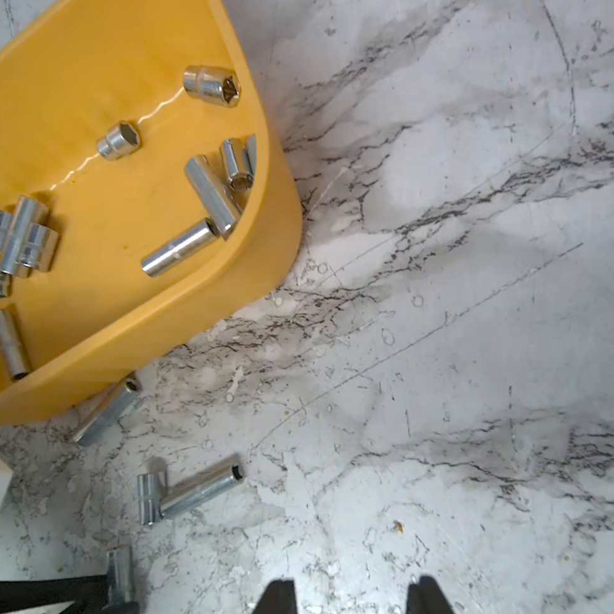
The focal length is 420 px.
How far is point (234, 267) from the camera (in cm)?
17.7
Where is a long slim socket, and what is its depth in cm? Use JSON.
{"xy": [199, 237], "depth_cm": 23.6}
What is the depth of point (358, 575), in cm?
20.2
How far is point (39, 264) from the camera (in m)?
0.27
